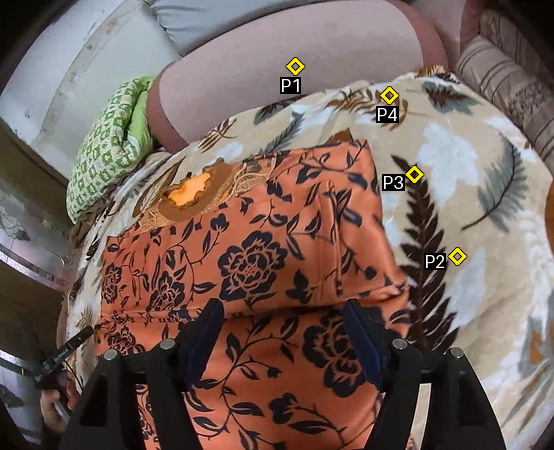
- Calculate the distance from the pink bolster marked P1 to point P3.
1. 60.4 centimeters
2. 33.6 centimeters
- 2.
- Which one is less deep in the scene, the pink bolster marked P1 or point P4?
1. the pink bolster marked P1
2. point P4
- 2.
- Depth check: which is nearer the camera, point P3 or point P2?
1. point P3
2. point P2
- 2.
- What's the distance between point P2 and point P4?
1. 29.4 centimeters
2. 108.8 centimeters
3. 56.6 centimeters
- 1.
